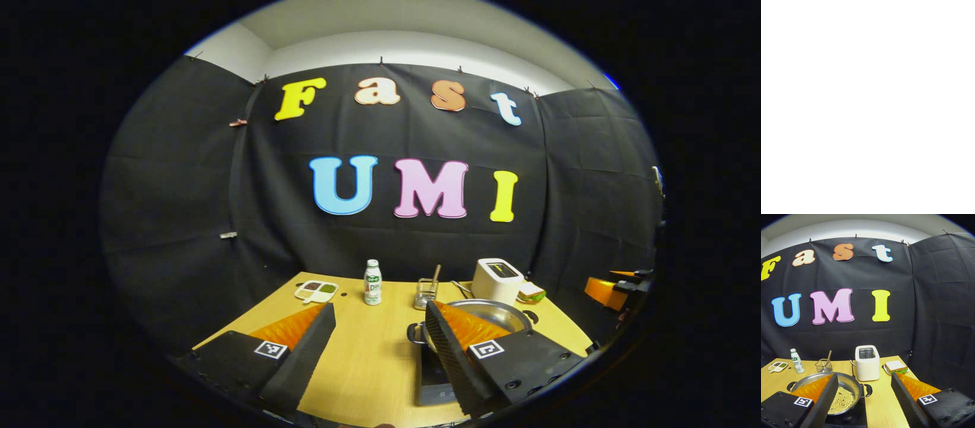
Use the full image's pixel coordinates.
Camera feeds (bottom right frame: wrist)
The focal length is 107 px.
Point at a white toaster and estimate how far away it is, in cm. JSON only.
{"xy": [867, 362], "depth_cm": 50.7}
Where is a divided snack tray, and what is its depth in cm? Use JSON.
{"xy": [778, 367], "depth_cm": 61.9}
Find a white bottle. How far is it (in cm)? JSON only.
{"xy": [797, 361], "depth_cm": 59.7}
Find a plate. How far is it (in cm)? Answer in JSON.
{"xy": [887, 370], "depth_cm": 60.2}
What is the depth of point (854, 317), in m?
0.930
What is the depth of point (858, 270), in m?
0.873
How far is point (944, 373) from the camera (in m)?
0.657
